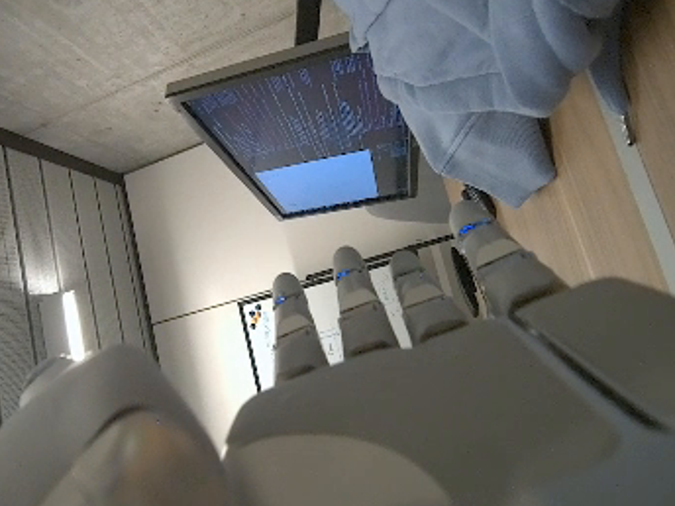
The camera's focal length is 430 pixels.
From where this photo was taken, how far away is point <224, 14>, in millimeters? The depth is 1499 millimeters.
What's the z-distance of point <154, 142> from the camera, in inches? Estimated at 87 inches.
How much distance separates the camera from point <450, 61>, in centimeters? It's roughly 28 centimeters from the lens.
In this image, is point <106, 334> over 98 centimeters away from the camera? yep
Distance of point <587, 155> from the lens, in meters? Point <587, 155> sits about 0.31 meters away.
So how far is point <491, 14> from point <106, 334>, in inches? That's roughly 86 inches.
